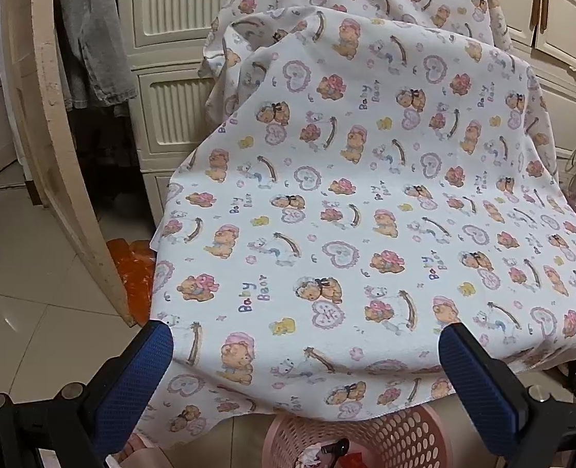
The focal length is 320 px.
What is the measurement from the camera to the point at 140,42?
500 mm

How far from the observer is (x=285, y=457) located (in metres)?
0.393

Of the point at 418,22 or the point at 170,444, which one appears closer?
the point at 170,444

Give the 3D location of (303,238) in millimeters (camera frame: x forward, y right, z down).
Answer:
(305, 15, 4)

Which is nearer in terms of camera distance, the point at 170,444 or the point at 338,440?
the point at 170,444

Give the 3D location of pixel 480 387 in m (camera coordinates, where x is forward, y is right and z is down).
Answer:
(0.069, 0.053, 0.043)

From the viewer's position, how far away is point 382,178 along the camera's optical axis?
39.0 centimetres

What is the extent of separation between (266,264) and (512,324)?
225 mm

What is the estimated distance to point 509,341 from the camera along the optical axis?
0.685ft

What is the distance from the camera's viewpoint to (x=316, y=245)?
296 millimetres

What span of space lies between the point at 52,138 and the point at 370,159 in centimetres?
48.3

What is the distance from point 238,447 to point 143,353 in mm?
542

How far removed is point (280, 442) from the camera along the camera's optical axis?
0.356 m

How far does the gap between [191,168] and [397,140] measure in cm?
25.8

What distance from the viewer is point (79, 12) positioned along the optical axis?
39.3 centimetres

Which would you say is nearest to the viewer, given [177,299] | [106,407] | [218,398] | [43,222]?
[106,407]

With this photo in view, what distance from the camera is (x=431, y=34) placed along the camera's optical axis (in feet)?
0.953

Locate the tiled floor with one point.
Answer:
(11, 280)
